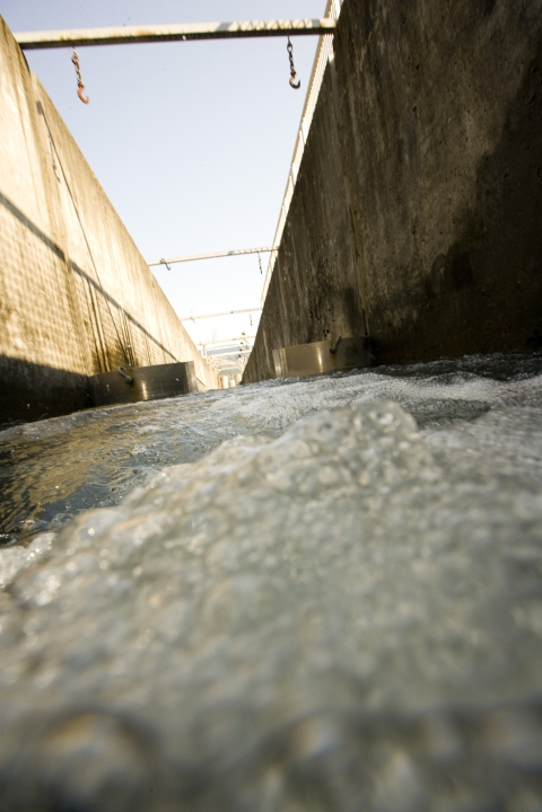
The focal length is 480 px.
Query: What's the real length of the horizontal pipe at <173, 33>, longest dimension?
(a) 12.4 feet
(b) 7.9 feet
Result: (b)
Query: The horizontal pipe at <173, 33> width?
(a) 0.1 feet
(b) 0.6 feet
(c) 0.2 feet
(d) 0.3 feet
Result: (d)
